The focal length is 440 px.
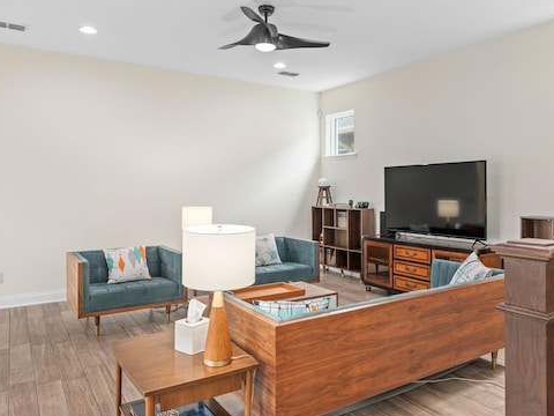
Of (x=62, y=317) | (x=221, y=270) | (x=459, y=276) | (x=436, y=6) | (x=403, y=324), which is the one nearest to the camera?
(x=221, y=270)

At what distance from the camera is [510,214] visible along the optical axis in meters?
4.58

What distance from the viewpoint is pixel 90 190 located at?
565 cm

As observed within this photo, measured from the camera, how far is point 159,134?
6050mm

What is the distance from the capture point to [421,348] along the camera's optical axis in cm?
268

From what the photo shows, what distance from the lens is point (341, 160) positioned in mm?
7075

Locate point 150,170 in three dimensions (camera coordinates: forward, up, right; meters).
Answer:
(6.00, 0.50, -1.68)

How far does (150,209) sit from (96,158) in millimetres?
928

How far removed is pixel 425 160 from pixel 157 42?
3.50m

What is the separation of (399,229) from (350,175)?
5.36ft

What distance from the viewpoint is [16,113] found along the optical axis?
5.23 meters

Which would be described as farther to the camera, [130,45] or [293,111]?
[293,111]

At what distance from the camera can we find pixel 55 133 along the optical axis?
544 centimetres

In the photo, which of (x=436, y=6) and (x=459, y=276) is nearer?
(x=459, y=276)

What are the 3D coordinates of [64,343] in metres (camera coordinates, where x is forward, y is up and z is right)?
(4.03, -1.19, -1.86)

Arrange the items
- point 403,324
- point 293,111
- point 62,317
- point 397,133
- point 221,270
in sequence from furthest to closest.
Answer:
point 293,111 → point 397,133 → point 62,317 → point 403,324 → point 221,270

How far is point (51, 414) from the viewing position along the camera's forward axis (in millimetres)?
2818

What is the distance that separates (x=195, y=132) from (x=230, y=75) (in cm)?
95

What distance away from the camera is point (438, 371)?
2.77 meters

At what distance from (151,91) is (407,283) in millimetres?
4102

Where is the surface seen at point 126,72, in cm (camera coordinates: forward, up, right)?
(579, 175, -194)

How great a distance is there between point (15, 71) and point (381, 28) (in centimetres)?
412

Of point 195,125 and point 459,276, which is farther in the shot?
point 195,125
